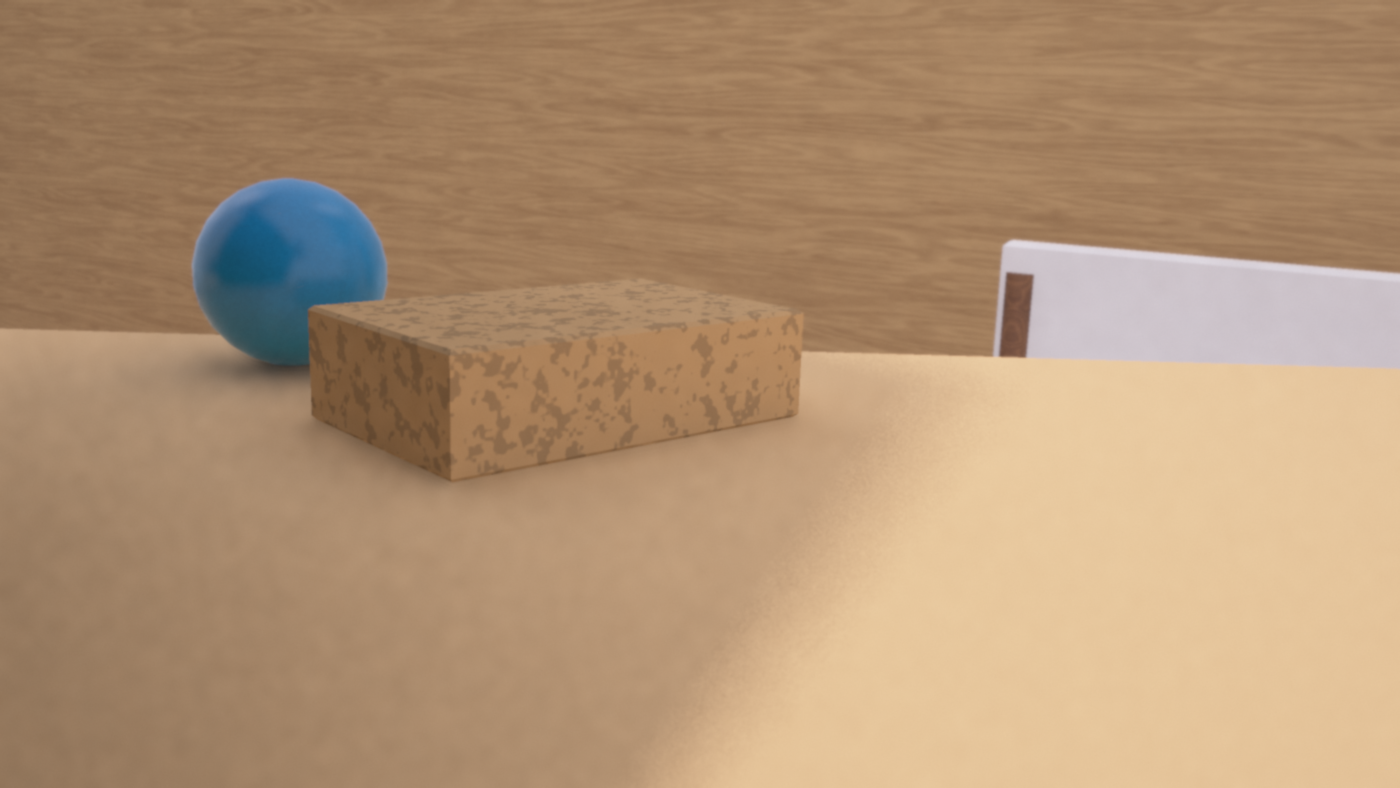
Input: which one is more distant point (639, 161) or the box located at (549, 371)
Output: Point (639, 161) is the farther one.
Input: which one is more distant point (1115, 352) or point (511, 723)
Output: Point (1115, 352) is the farther one.
Input: which one is more distant point (328, 725) or point (715, 318)
Output: Point (715, 318) is the farther one.
Input: which one is more distant point (643, 97) or the ball located at (283, 265)
Output: Point (643, 97) is the farther one.
Input: What's the range from the camera to point (303, 325)? [centimeters] Roughly is fine.
Output: Maybe 28 cm.
